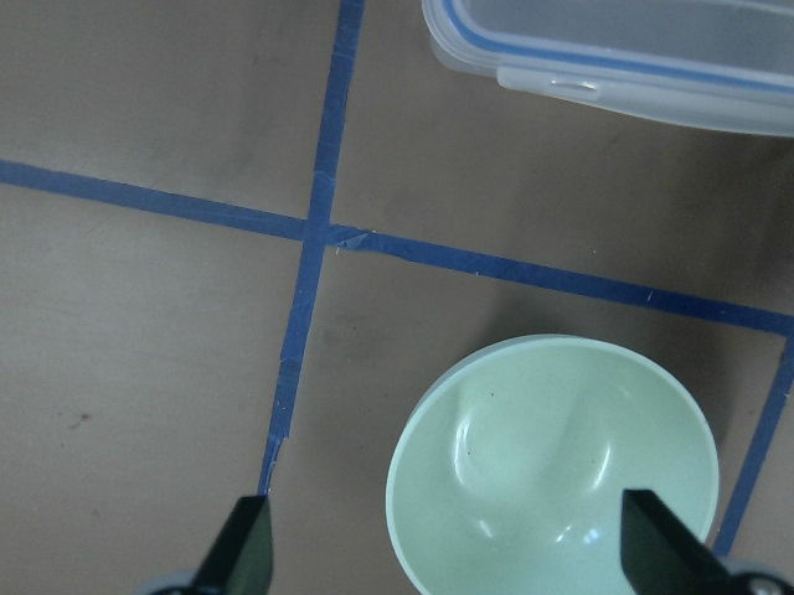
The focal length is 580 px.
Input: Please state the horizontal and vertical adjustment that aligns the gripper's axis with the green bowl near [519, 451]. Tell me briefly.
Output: Go 0.047 m right and 0.032 m down.
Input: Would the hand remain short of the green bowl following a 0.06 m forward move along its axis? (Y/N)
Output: Y
